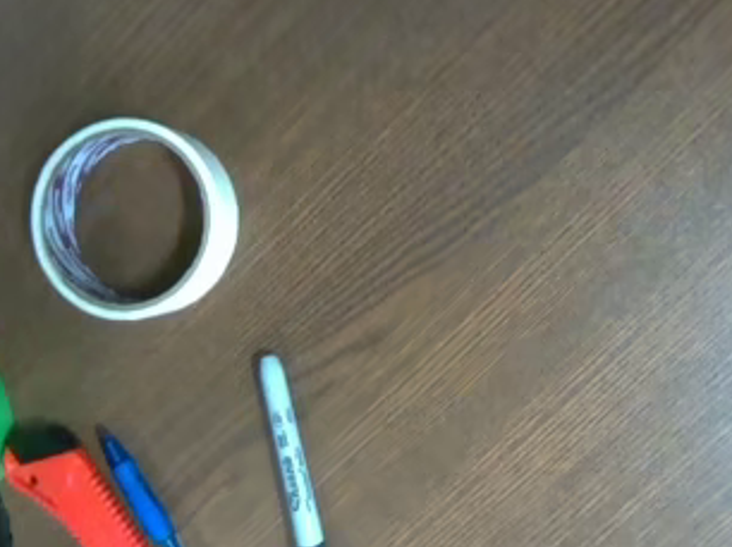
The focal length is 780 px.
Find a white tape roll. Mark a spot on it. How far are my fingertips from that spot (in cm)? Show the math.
Where the fingertips would meet: at (379, 497), depth ~ 9.5 cm
White tape roll: at (108, 134), depth ~ 35.5 cm
Ahead = object depth - fingertip depth = 35.5 - 9.5 = 26.0 cm
Right of the fingertips ~ -12.4 cm
Down from the fingertips ~ -7.0 cm
Straight-line distance = sqrt(ahead**2 + right**2 + down**2) = sqrt(26.0**2 + (-12.4)**2 + (-7.0)**2) = 29.6 cm
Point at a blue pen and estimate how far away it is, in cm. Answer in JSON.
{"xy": [151, 514], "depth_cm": 35.8}
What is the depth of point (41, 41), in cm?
38.4
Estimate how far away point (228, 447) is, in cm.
36.2
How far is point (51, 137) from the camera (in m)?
0.38
